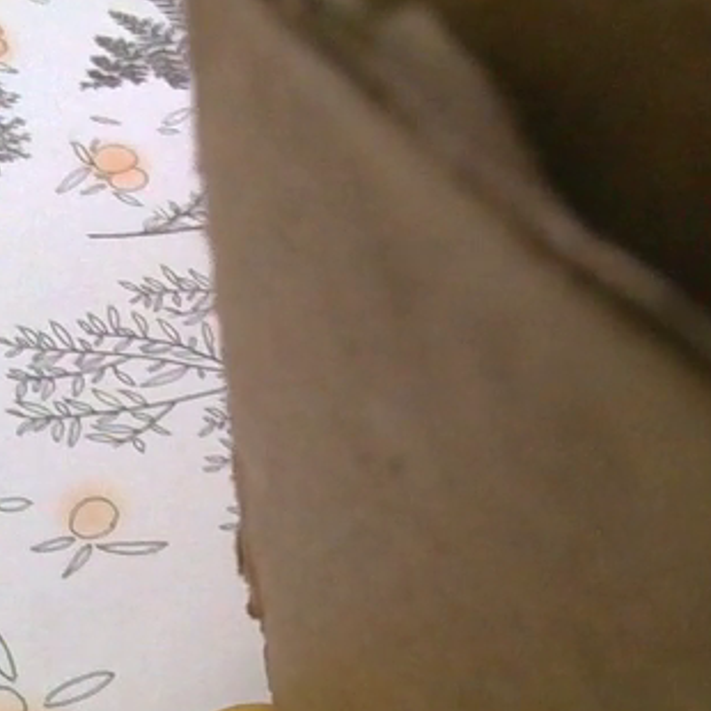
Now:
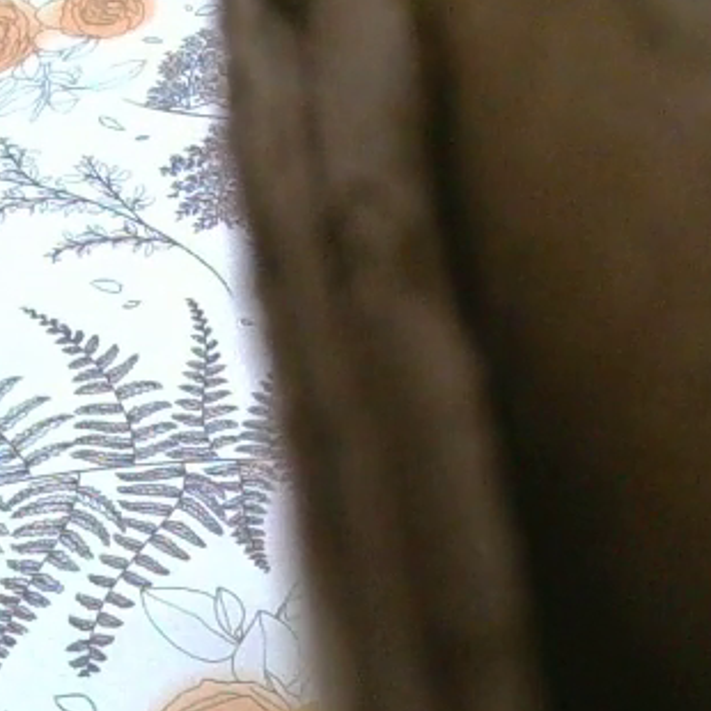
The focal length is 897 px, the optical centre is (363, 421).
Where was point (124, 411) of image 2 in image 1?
out of view
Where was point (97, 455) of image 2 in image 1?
out of view
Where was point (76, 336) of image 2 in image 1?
out of view
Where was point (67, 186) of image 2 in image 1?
out of view
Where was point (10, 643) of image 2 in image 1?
out of view
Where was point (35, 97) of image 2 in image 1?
out of view
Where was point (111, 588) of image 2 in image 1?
out of view
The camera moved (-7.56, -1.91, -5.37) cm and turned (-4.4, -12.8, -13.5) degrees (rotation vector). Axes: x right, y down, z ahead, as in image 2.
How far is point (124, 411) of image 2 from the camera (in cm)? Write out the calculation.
In image 1: out of view, so can't triangulate
Depth ~ 22.5 cm
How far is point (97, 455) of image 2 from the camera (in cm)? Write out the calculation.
In image 1: out of view, so can't triangulate
Depth ~ 21.9 cm
